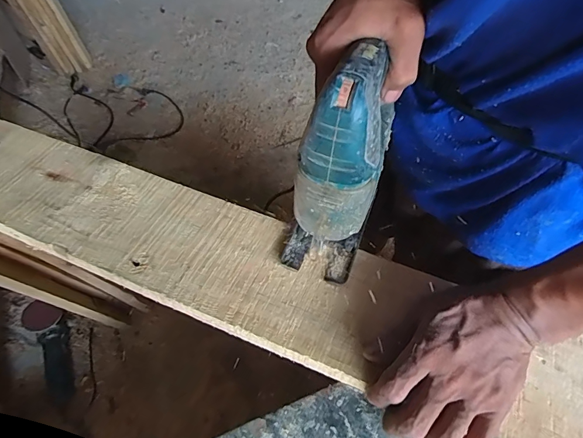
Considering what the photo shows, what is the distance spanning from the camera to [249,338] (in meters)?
0.356

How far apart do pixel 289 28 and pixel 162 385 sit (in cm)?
211.0

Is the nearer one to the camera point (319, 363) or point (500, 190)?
point (319, 363)

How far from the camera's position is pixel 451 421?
0.280 metres

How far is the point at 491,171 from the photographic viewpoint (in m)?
0.360

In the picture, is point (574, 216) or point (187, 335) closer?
point (574, 216)

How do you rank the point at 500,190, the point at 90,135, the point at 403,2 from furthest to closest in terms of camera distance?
1. the point at 90,135
2. the point at 500,190
3. the point at 403,2

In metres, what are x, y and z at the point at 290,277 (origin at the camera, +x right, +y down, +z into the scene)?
(-0.001, 0.058, 0.379)

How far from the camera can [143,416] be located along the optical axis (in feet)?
3.352

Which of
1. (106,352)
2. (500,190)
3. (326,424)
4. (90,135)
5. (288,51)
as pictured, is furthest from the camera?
(288,51)

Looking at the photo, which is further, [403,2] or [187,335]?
[187,335]

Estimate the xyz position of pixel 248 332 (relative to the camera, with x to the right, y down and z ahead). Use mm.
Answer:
(-39, 102, 345)

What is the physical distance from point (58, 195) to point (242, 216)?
20.9 centimetres

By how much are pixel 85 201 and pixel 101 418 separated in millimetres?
842

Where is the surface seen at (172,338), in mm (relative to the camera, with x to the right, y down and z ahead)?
(-362, 364, 1167)

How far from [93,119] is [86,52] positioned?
515mm

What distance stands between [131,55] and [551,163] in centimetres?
225.0

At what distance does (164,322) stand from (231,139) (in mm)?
851

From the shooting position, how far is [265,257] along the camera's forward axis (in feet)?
1.287

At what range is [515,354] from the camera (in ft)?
1.007

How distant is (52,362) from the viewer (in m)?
1.075

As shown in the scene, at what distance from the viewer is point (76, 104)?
5.997ft

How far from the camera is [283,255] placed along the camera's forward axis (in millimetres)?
390
